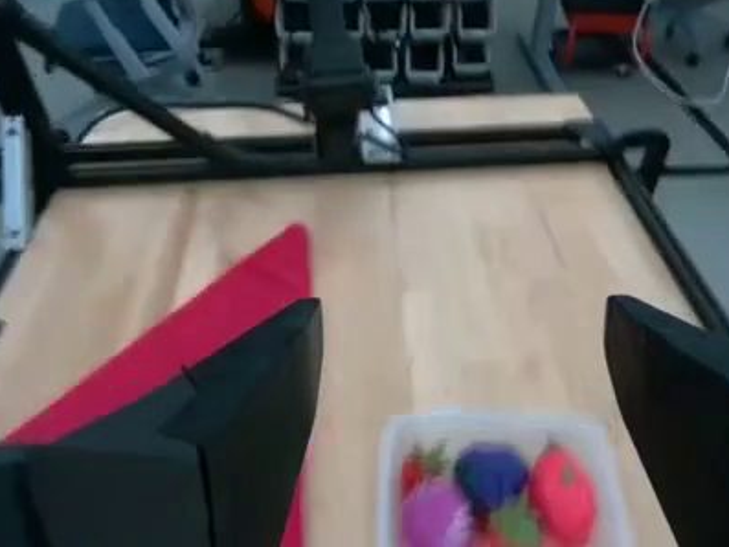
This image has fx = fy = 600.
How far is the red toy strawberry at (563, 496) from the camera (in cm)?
43.5
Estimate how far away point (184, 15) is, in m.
2.247
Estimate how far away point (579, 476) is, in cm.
43.1
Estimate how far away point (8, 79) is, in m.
0.648
